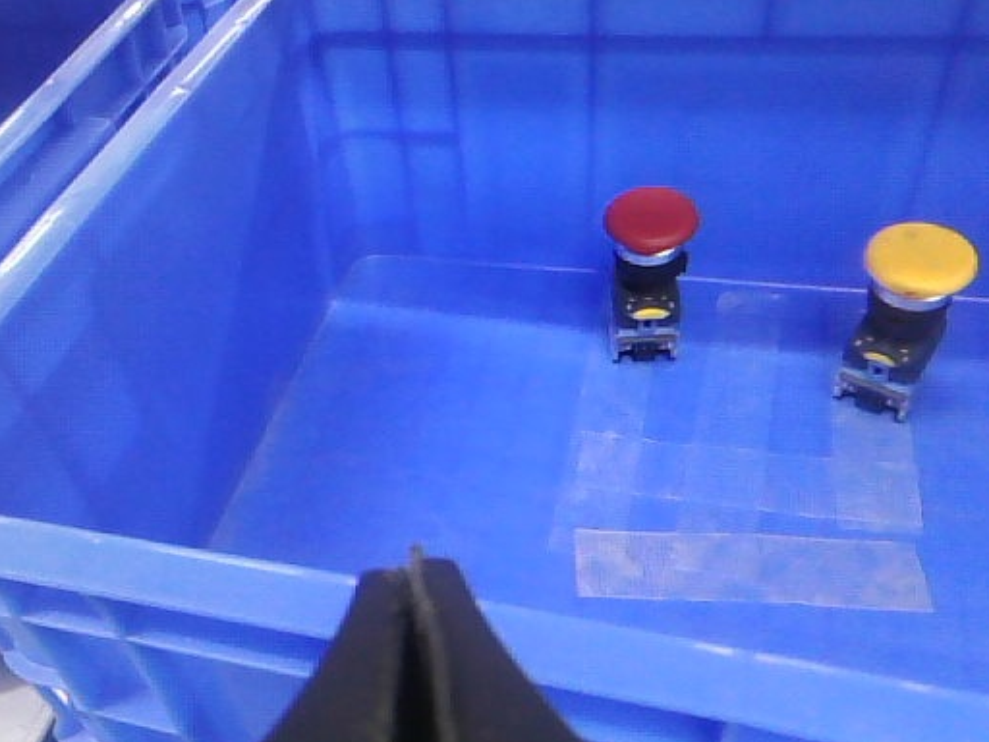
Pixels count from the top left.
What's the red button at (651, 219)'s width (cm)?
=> 3.8 cm.
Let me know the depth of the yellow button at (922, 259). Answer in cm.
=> 36.0 cm.
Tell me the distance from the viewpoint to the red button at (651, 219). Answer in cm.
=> 40.3 cm.
